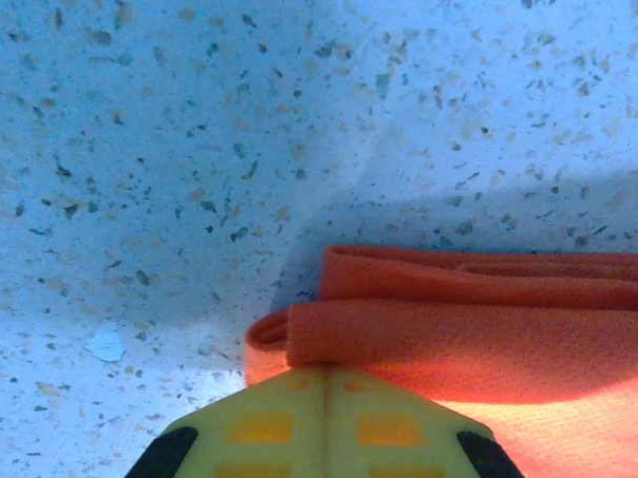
### Based on this photo, what's the distance between the spot at (x=466, y=144) and the cloth at (x=479, y=321) in inches?
roughly 1.4 in

### How far is the spot at (x=476, y=475) to the spot at (x=192, y=157) in inches?
Somewhere around 2.7 in.

### what depth is the cloth at (x=479, y=321) at
In inches, please.
I'd estimate 3.2 in.

### distance from the spot at (x=225, y=373) to the spot at (x=226, y=171) in inches?
About 1.9 in.

